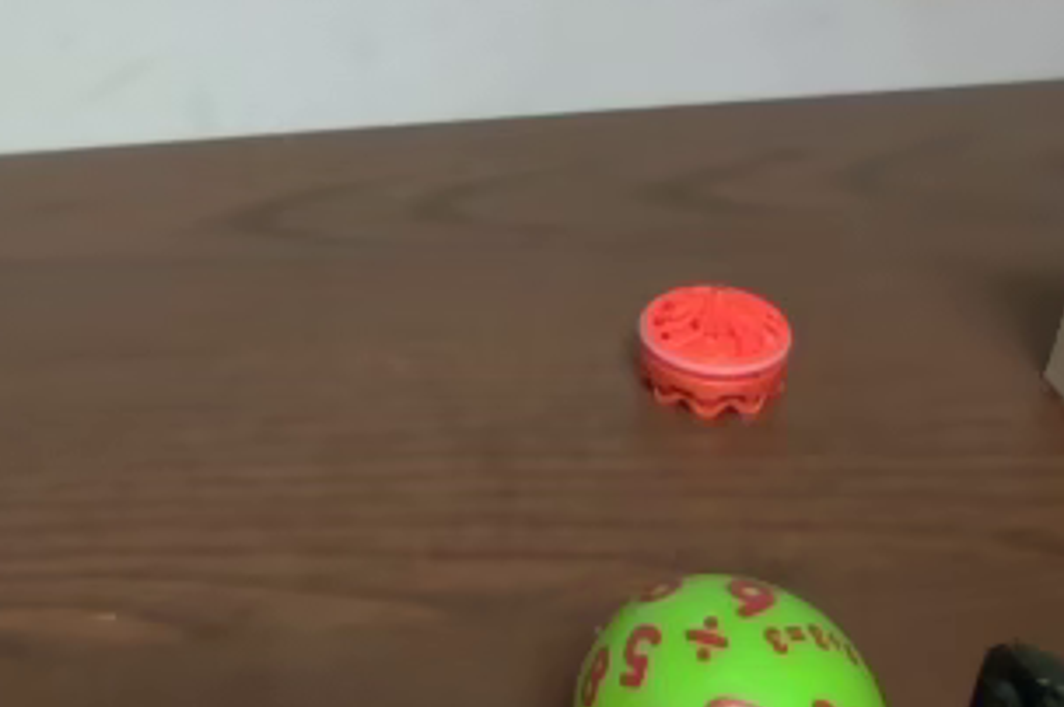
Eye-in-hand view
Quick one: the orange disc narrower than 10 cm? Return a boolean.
True
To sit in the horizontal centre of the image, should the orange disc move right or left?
left
